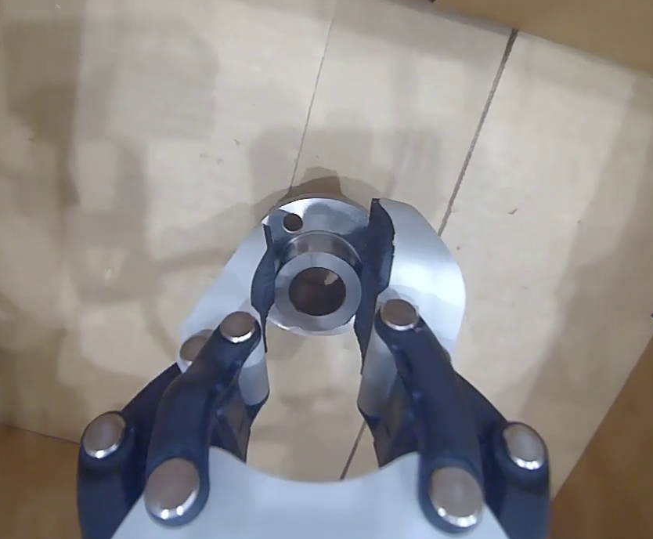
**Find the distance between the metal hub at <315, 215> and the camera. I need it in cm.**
12.6 cm

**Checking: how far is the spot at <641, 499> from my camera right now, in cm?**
15.5 cm

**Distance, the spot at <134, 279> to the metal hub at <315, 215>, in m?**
0.083 m

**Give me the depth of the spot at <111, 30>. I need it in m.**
0.120 m

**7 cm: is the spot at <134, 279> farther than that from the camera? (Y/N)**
Y

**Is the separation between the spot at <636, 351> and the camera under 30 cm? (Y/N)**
Y

